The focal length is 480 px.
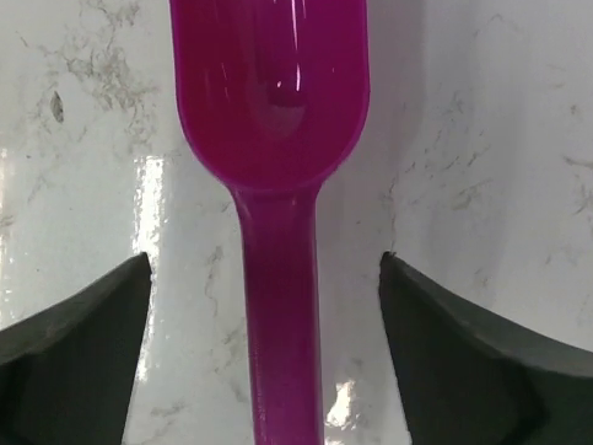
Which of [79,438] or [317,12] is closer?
[79,438]

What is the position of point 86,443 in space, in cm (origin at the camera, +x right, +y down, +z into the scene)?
(-4.2, 4.4, 9.5)

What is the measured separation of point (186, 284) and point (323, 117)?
0.10 m

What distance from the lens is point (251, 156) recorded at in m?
0.14

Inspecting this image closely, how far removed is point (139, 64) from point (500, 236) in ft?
0.51

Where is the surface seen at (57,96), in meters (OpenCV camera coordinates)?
(-0.101, -0.053, 0.195)

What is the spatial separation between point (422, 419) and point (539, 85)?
0.402 feet

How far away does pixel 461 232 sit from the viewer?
0.18m

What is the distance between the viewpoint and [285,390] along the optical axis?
0.529 feet

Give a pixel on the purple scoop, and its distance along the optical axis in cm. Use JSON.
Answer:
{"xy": [270, 53], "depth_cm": 14.3}

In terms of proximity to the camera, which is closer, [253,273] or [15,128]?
[253,273]

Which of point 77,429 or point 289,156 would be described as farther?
point 289,156

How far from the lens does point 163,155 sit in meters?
0.19

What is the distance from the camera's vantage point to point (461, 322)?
3.68 inches

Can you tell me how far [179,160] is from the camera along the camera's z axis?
0.628ft

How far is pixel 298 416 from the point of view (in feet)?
0.54

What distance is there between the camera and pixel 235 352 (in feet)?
0.66

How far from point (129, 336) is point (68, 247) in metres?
0.10
